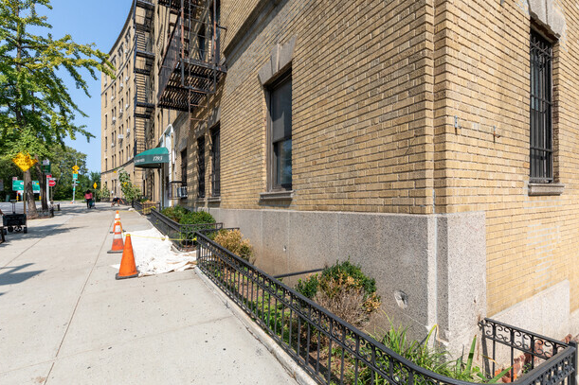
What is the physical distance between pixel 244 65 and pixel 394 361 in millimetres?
7150

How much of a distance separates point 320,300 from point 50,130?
54.6 feet

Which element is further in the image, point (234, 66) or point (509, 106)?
point (234, 66)

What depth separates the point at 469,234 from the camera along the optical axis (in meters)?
3.02

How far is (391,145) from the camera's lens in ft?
10.9

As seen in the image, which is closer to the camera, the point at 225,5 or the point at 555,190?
the point at 555,190

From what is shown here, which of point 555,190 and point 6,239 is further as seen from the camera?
point 6,239

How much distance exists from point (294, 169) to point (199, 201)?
6624 mm

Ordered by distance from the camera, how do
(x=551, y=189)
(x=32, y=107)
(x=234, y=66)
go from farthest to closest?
(x=32, y=107) → (x=234, y=66) → (x=551, y=189)

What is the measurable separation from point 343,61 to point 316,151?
1.38m

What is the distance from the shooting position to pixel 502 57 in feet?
11.7

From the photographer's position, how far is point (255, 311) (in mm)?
3926

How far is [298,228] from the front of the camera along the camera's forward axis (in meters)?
5.06

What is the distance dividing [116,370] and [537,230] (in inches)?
213

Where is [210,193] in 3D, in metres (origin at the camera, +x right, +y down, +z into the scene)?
(-2.70, 0.03, 10.10)

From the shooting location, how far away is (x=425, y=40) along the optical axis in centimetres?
297

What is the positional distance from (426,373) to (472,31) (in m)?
3.43

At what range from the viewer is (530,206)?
12.9 ft

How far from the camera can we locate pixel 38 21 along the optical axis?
587 inches

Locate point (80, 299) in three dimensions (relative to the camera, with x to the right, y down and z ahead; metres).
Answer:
(-3.34, 1.71, 4.74)

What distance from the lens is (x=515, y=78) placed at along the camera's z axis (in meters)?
3.73

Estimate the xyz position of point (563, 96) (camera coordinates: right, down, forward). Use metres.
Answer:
(4.38, -1.55, 4.61)

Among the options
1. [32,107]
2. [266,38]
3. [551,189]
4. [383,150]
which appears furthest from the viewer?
[32,107]
